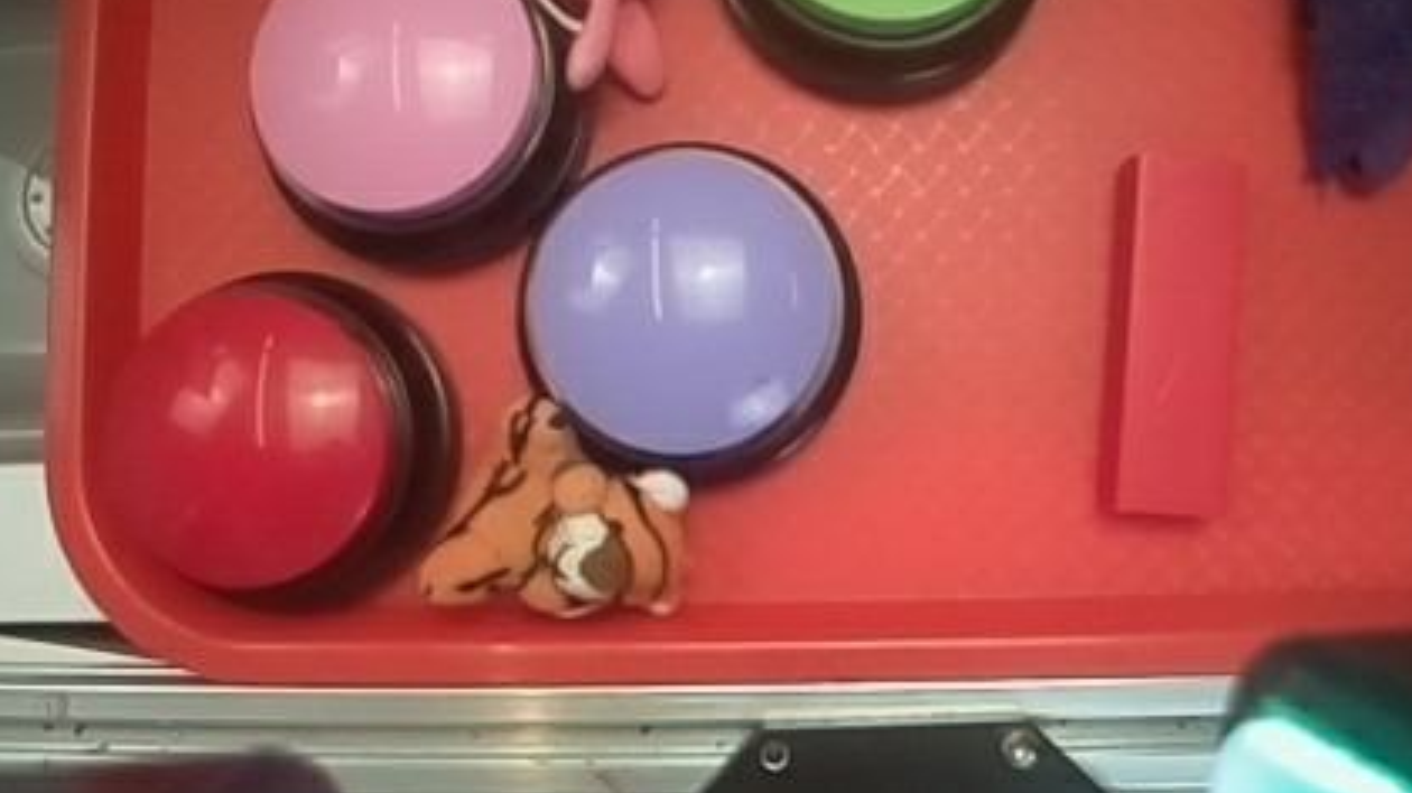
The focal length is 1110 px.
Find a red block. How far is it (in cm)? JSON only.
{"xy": [1181, 203], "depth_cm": 27.8}
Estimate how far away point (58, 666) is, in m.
0.287
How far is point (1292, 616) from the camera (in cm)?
28.3
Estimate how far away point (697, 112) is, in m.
0.293
